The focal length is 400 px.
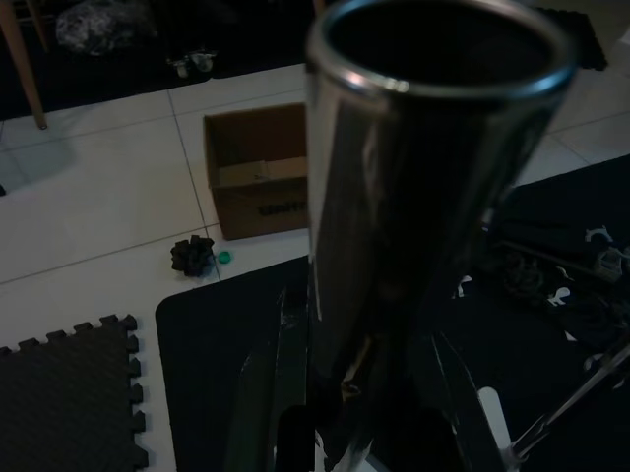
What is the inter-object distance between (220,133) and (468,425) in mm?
1101

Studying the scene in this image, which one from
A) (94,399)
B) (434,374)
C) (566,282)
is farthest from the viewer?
(566,282)

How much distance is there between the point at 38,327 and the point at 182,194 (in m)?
0.466

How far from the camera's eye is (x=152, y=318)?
861mm

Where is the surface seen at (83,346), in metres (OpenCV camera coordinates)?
(-0.483, 0.223, 0.802)

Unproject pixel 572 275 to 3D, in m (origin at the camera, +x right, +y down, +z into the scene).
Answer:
(0.580, 0.088, 0.908)

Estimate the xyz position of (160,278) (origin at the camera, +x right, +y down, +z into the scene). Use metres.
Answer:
(-0.372, 0.097, 0.926)

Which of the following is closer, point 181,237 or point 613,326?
point 613,326

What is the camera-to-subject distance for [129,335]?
2.725ft

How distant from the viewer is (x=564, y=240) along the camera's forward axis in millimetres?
954

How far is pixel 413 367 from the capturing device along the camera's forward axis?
2.69 inches

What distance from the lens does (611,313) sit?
2.772ft

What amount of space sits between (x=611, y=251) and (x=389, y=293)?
110.0 centimetres

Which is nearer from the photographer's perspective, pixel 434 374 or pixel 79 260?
pixel 434 374

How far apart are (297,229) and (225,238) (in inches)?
7.12

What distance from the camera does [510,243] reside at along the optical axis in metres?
0.944

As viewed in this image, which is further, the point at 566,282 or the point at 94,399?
the point at 566,282

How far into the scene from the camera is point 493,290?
0.893 metres

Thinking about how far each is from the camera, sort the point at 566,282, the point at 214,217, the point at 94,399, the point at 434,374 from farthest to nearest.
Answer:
the point at 214,217 > the point at 566,282 > the point at 94,399 > the point at 434,374

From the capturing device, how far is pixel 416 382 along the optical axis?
67mm

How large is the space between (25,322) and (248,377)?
102.1 cm

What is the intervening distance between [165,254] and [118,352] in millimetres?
262

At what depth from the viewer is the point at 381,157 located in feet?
0.148
